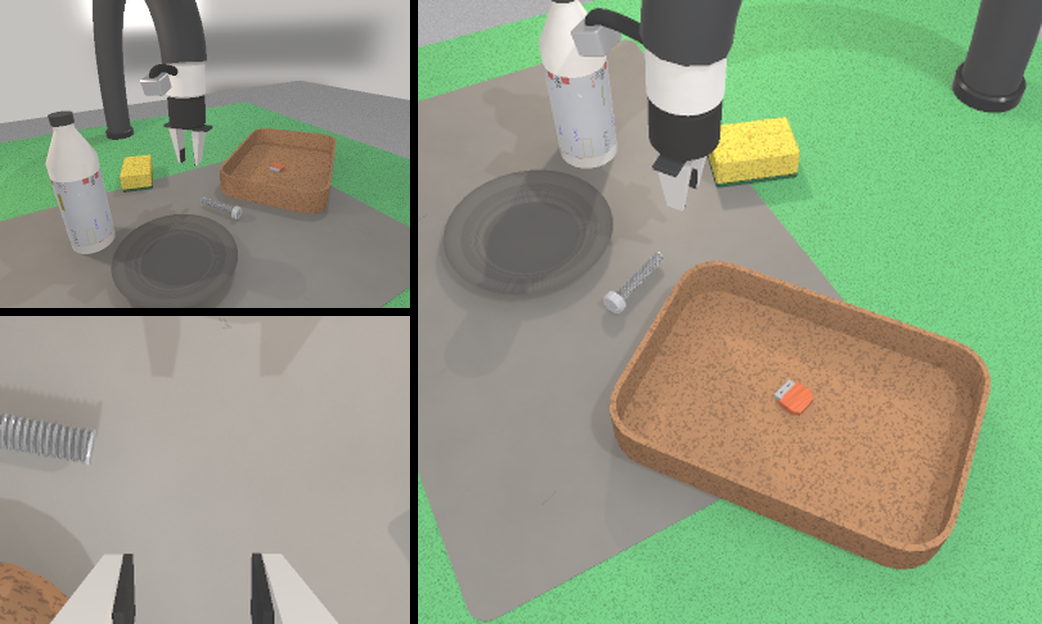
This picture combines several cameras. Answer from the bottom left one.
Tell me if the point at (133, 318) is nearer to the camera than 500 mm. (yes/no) yes
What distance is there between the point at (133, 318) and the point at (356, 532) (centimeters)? 10.5 cm
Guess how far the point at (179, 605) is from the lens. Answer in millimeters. 249 mm
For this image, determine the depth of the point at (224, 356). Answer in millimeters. 223 mm
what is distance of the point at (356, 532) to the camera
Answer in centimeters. 24.2 cm
